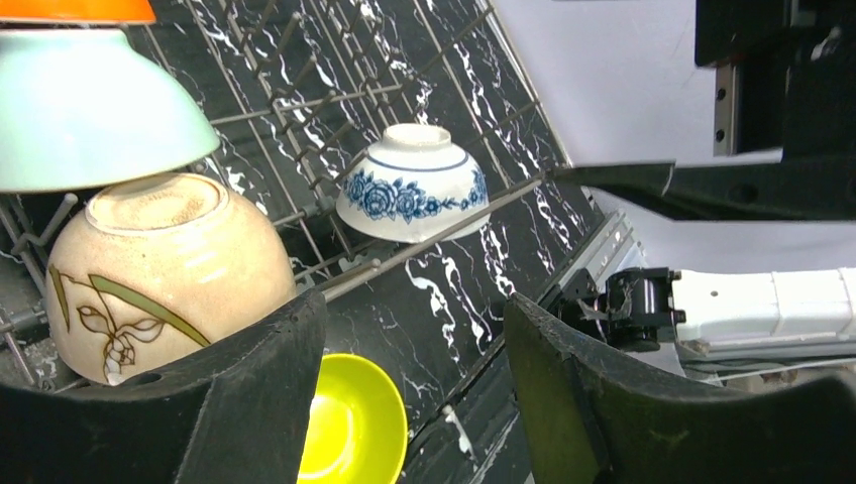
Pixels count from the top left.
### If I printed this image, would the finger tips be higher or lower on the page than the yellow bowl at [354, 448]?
Higher

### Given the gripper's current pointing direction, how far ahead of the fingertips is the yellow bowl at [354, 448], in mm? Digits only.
16

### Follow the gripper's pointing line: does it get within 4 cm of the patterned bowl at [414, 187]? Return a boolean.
False

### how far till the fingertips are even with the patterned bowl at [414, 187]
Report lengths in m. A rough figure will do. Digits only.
0.13

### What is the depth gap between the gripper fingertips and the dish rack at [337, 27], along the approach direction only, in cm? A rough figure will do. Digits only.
41

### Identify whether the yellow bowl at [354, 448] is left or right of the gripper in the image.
left

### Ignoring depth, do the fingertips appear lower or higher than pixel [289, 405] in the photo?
Higher

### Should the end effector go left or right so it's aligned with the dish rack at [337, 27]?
left

